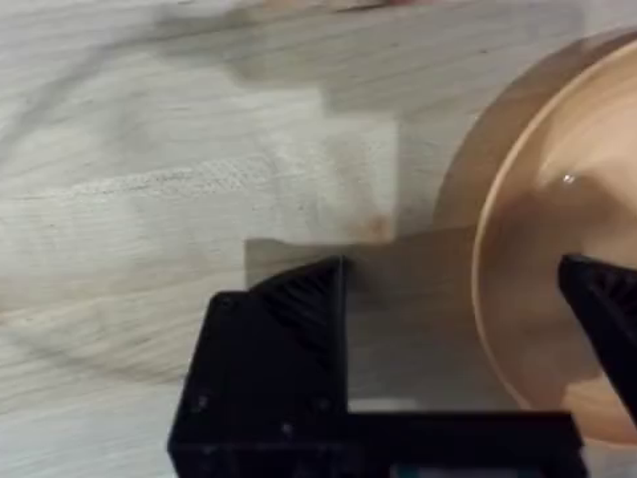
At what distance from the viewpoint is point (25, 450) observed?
0.731ft

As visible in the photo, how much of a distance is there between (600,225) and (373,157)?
4.15 inches

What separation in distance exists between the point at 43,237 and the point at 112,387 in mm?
71

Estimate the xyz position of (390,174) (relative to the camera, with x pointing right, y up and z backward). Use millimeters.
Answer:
(31, 27, -202)

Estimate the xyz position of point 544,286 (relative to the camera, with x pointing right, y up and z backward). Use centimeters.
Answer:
(10.2, -2.1, -21.2)

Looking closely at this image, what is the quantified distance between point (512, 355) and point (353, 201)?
0.323ft

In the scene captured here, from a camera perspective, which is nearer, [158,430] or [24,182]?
[24,182]

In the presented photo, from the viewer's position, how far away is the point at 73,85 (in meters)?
0.19

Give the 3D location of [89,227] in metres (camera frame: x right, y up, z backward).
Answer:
(-0.094, 0.005, -0.204)

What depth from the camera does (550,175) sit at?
202mm

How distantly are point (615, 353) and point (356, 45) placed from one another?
0.15m

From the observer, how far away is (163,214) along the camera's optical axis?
8.02 inches

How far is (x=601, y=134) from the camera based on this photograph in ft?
0.65

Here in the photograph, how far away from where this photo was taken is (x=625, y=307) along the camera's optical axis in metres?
0.17

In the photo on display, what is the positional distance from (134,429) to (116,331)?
0.05 metres

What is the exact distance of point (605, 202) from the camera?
0.20 meters

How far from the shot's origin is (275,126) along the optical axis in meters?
0.20

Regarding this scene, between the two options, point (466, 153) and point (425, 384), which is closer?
point (466, 153)

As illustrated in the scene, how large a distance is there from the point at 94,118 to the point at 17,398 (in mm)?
127

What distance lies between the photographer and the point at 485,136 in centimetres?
20.0
